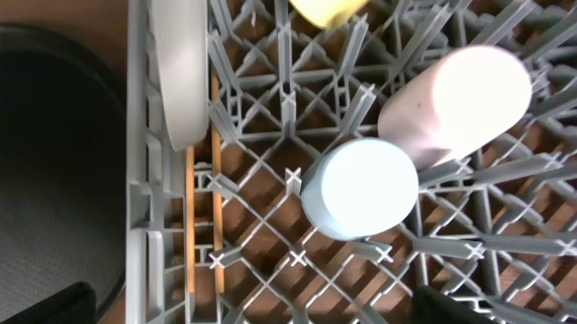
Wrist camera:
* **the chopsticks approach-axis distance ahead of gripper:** 18.0 centimeters.
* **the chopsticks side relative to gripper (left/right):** Left.
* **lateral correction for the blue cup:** Right: 6.4 centimeters.
